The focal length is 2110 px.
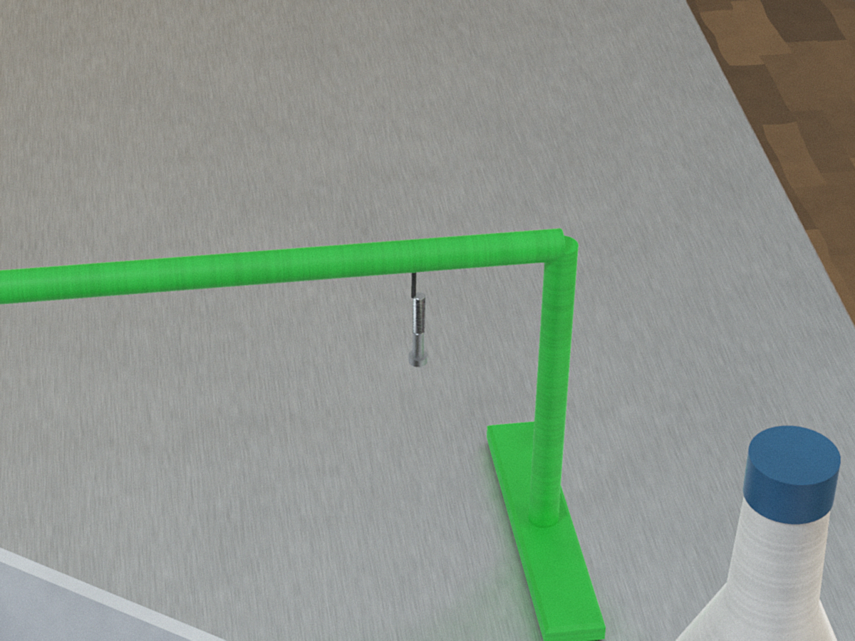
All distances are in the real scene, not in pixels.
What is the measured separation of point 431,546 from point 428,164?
36.7 centimetres

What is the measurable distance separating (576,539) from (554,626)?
6.5 centimetres

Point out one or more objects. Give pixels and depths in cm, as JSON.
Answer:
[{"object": "bolt", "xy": [418, 332], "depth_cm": 100.1}]

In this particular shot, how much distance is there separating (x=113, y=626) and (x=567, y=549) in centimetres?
37.6

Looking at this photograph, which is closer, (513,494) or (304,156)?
(513,494)

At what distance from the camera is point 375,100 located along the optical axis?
1447mm

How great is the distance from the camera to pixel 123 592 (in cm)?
105.8

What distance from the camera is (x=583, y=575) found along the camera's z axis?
1.056m

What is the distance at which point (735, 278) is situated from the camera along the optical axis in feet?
4.217

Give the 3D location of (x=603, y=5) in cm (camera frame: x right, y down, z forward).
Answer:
(13.0, -23.4, 156.3)

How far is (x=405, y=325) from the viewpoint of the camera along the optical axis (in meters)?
1.242

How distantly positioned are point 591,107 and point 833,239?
1568 millimetres

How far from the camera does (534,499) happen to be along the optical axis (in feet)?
3.528

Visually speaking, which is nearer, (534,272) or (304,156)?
(534,272)

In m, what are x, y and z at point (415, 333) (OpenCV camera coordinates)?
(-0.006, 0.006, 1.002)

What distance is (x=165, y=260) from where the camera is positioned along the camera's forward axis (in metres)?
0.958

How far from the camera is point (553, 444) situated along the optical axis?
105.0cm

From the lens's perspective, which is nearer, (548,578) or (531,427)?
(548,578)
